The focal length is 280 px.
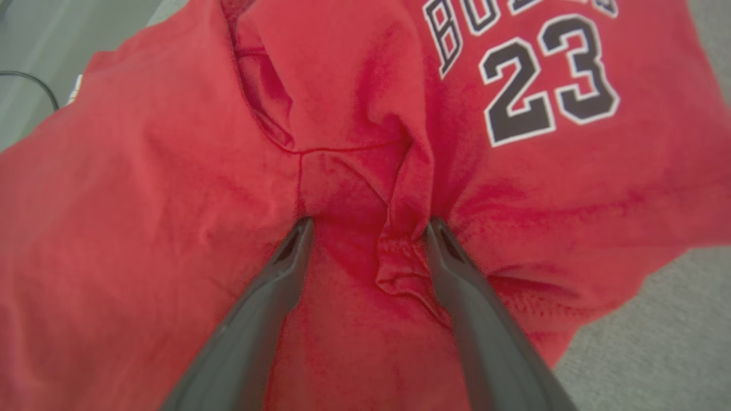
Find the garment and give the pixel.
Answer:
(172, 188)

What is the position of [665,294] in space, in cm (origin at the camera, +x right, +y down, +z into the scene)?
(11.9, 3.1, 10.3)

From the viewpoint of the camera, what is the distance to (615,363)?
0.330 feet

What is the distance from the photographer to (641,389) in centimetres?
10.1

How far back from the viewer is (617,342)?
3.98 inches

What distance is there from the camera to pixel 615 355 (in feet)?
0.330

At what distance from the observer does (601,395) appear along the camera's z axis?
0.100 meters

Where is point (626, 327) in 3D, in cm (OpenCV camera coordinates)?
(10.0, 4.2, 10.2)

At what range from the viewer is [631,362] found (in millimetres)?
101

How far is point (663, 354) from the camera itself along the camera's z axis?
0.334 ft

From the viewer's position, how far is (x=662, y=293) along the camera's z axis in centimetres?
10.3
